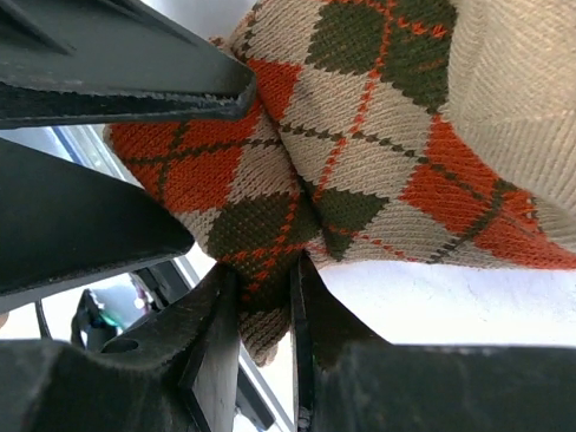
Prompt: Which has the lower depth value, the argyle sock at column 393, row 145 or the point at column 43, row 93?
Response: the point at column 43, row 93

Prompt: Which is closest to the camera between the point at column 378, row 259 and the point at column 399, row 73?
Response: the point at column 399, row 73

Prompt: Distance of the point at column 378, row 259 relative to the argyle sock at column 393, row 145 in centimetres?
Response: 4.0 cm

Prompt: How far from the point at column 158, row 118 is the point at column 399, row 73 in centimetres?
Response: 4.5 cm

Prompt: What's farther from the viewpoint: the point at column 333, row 4 or the point at column 207, row 230?
Response: the point at column 207, row 230

Prompt: From this vantage point, how far off is the point at column 240, row 155 in centimetres?
Response: 11.7 cm

Prompt: i need the depth for the point at column 158, row 118
Give it in centimetres.
Response: 8.7 cm

Prompt: What's the spatial distance between the point at column 240, row 155 and the point at column 333, row 4 in centimetres?
Response: 4.5 cm

